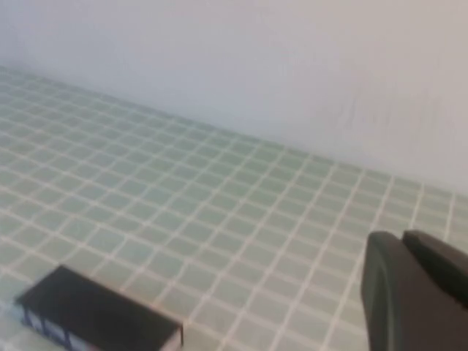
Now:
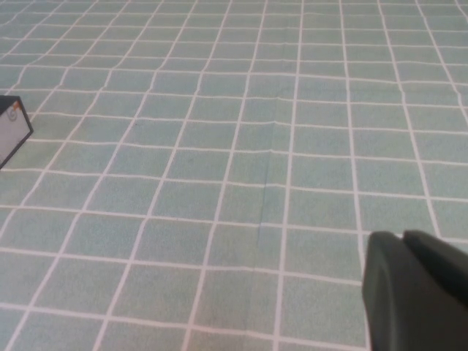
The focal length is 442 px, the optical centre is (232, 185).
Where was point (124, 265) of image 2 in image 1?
out of view
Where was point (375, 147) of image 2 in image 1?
out of view
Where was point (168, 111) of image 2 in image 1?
out of view
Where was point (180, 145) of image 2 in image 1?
out of view
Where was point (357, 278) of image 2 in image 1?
out of view
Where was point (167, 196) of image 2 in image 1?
out of view
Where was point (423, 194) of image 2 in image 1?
out of view
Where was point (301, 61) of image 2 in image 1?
hidden
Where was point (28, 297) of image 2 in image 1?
out of view
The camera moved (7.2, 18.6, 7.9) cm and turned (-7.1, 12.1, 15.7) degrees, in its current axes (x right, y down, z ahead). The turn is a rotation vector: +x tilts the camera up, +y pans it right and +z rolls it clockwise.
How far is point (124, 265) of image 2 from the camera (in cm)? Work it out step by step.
Match in image 1: out of view, so can't triangulate
Depth by eye ≈ 29.8 cm
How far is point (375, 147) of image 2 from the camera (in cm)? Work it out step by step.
Match in image 1: out of view, so can't triangulate
Depth by eye ≈ 38.3 cm
